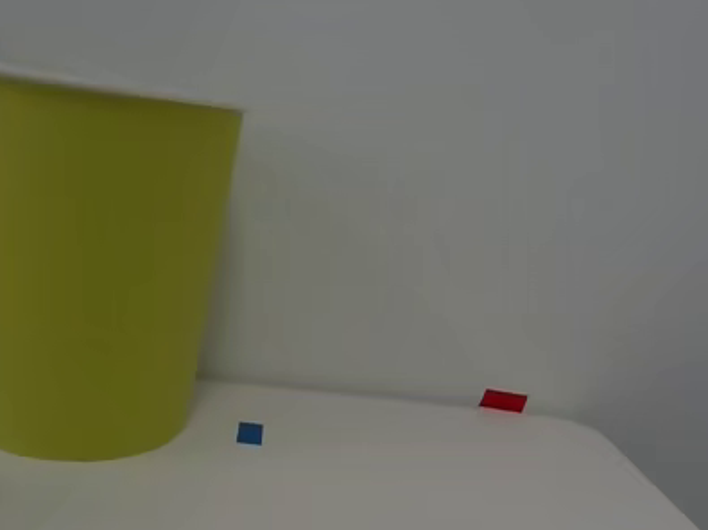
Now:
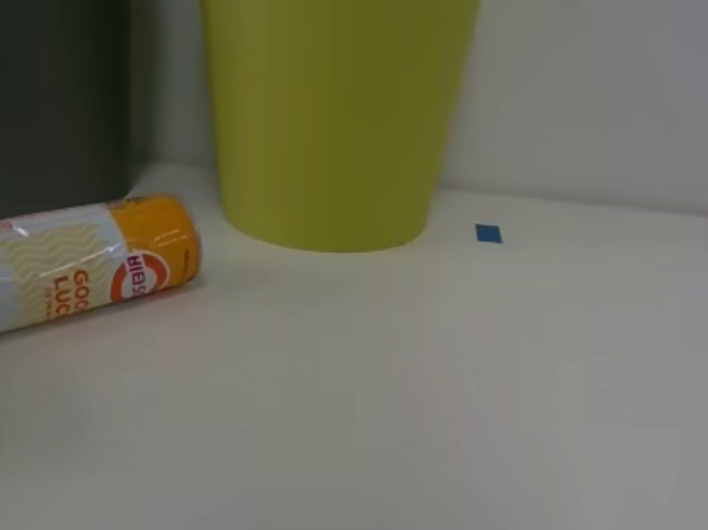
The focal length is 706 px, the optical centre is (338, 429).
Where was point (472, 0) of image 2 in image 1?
[207, 229]
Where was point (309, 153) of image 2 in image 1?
[41, 368]
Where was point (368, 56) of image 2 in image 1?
[95, 281]
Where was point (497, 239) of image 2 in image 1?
[258, 440]
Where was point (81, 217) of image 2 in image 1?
out of view
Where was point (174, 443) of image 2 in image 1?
out of view
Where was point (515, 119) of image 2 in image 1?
[286, 317]
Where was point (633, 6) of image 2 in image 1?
[383, 225]
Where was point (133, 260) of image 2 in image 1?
out of view
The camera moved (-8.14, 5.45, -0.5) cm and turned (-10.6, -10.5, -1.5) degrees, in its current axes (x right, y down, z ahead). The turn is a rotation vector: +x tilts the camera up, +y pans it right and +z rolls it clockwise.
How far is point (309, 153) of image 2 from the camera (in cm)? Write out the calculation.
Match in image 1: (41, 368)
Lens distortion: small
Without the rotation = (41, 368) rotated by (10.6, 10.5, 1.5) degrees = (180, 234)
Disparity in x = 180 - 309 = -129 px
Pixels from centre = 180 - 338 = -158 px
Depth = (focal length * move right - pixels from centre * move ahead) / disparity = (706 * (-8.14) - (-158) * (-0.5)) / (-129) = (-5746.84 - 79) / (-129) = -5825.84 / (-129) = 45.2 cm
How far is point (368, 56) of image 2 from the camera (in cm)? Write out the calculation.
Match in image 1: (95, 281)
Lens distortion: small
Without the rotation = (95, 281) rotated by (10.6, 10.5, 1.5) degrees = (229, 143)
Disparity in x = 229 - 368 = -139 px
Pixels from centre = 229 - 338 = -109 px
Depth = (focal length * move right - pixels from centre * move ahead) / disparity = (706 * (-8.14) - (-109) * (-0.5)) / (-139) = (-5746.84 - 54.5) / (-139) = -5801.34 / (-139) = 41.7 cm
